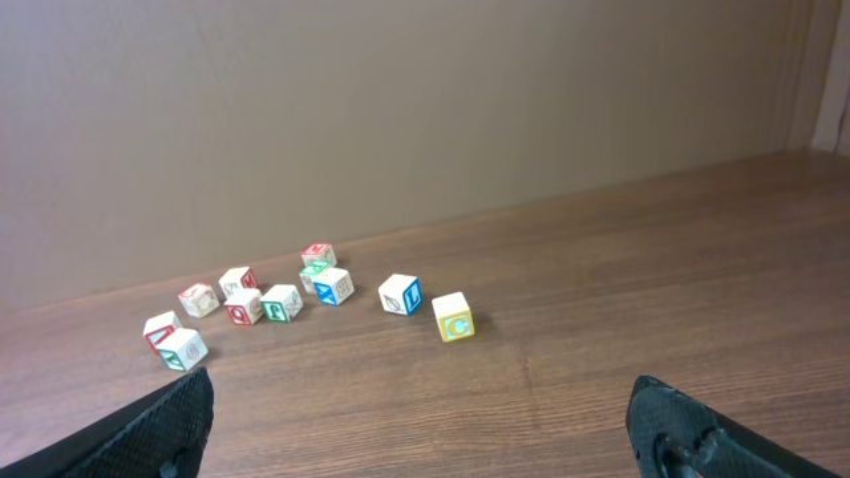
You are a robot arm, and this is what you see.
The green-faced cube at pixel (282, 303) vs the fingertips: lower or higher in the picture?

The green-faced cube at pixel (282, 303) is higher in the picture.

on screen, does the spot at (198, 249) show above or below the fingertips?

In the shot, the spot at (198, 249) is above the fingertips.

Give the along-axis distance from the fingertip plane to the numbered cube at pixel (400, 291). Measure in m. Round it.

Still 0.30 meters.

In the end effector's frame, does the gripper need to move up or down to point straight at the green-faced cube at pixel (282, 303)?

The gripper should go down.

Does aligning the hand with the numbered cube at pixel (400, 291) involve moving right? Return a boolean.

False

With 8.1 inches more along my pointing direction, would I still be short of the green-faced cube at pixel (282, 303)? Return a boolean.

True

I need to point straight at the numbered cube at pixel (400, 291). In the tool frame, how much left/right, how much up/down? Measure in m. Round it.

Move 0.02 meters left and 0.16 meters down.

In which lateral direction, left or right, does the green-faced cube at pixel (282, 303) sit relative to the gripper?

It's left for the green-faced cube at pixel (282, 303).

